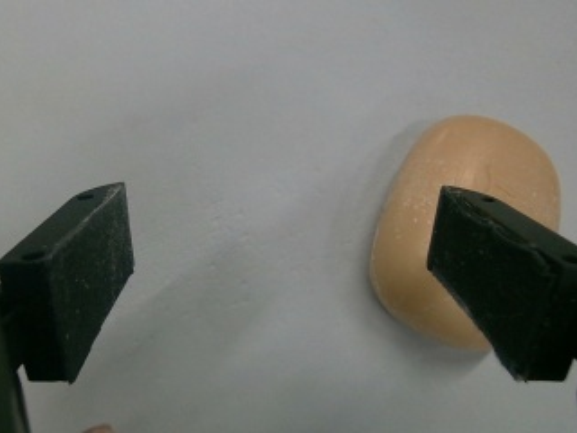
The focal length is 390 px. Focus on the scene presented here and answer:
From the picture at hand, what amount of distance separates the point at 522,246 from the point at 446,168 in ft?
0.235

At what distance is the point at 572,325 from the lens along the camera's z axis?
0.072m

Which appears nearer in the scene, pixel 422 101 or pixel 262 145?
pixel 262 145

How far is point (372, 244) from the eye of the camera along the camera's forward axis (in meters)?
0.155

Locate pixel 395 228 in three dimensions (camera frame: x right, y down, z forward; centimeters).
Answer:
(3.6, 0.4, 13.6)

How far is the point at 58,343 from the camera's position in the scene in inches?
2.66

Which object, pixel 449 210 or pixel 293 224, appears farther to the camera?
pixel 293 224

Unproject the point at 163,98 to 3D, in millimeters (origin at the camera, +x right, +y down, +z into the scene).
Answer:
(-55, -52, 167)

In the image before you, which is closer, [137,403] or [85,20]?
[137,403]

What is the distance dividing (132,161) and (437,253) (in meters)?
0.117

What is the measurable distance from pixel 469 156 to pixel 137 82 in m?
0.138

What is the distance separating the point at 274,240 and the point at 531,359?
9.1 centimetres

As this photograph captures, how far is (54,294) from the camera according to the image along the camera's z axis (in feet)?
0.216

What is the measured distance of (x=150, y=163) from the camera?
0.505 feet

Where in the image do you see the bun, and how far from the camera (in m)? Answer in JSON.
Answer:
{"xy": [424, 213], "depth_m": 0.135}

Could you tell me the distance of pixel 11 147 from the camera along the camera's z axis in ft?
0.482

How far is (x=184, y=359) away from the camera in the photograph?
0.418ft

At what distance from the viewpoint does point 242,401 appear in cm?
12.6
